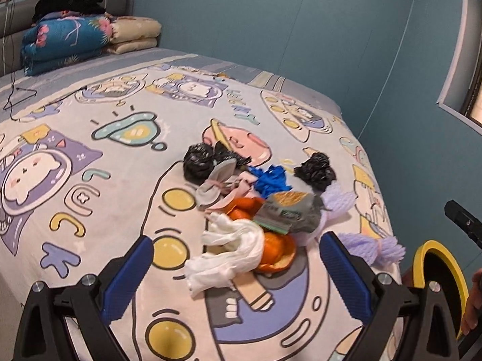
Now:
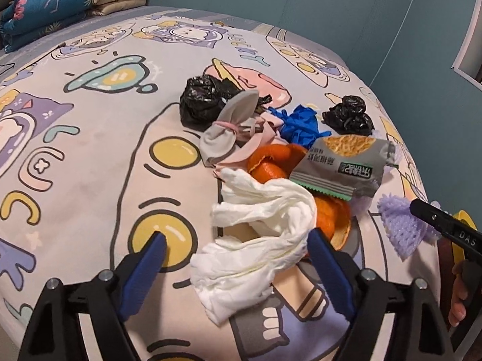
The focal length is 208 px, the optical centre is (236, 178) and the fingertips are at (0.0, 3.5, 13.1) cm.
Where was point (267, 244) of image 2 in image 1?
[228, 254]
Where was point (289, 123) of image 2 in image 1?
[261, 180]
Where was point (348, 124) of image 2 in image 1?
[313, 177]
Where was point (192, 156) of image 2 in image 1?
[190, 203]
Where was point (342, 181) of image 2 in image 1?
[282, 222]
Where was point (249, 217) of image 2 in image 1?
[221, 239]
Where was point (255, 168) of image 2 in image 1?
[230, 212]
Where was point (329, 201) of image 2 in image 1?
[277, 235]
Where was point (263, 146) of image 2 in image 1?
[237, 198]
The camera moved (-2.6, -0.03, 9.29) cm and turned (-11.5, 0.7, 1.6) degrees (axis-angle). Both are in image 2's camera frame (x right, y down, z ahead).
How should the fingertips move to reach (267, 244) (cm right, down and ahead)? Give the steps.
Same point in image 1: (228, 254)
Lens distortion: small
Without the rotation = (228, 254) rotated by (11.5, -0.7, -1.6) degrees = (227, 210)
Parallax in x = 227 - 267 = -40 px
Pixels from centre = 227 - 236 = -9 px
Depth = (focal length * move right - pixels from centre * move ahead) / parallax = (208 * (-2.6) - (-9) * 9.29) / (-40) = (-540.8 - (-83.61)) / (-40) = -457.19 / (-40) = 11.4 cm
Right of the camera ≈ 1.8 cm
Down from the camera ≈ 3.8 cm
Offset = (right, down, depth) - fingertips = (1.8, 3.8, 11.4) - (0.0, 3.5, 13.1) = (1.8, 0.3, -1.7) cm
Is that point where the fingertips would close? yes
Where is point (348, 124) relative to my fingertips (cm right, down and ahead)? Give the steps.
Same point in image 1: (313, 177)
Lens distortion: too large to triangulate
Estimated depth ≈ 26.0 cm
Right of the camera ≈ 16.0 cm
Down from the camera ≈ -7.7 cm
Offset = (right, down, depth) - fingertips = (16.0, -7.7, 26.0) - (0.0, 3.5, 13.1) = (16.0, -11.2, 12.9) cm
Is that point where the fingertips would close? no
